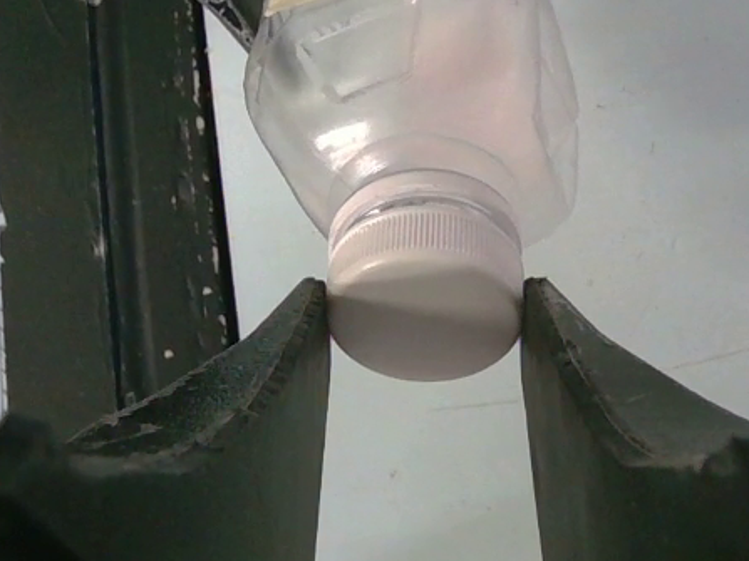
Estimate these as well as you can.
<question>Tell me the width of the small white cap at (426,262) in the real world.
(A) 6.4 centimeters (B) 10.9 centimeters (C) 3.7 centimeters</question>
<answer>(C) 3.7 centimeters</answer>
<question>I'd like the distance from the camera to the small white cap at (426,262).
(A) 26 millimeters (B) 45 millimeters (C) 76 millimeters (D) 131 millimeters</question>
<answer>(D) 131 millimeters</answer>
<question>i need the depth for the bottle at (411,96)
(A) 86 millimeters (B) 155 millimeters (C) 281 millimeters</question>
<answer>(B) 155 millimeters</answer>
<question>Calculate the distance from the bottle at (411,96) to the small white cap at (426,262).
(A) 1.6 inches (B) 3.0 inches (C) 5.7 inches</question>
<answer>(A) 1.6 inches</answer>
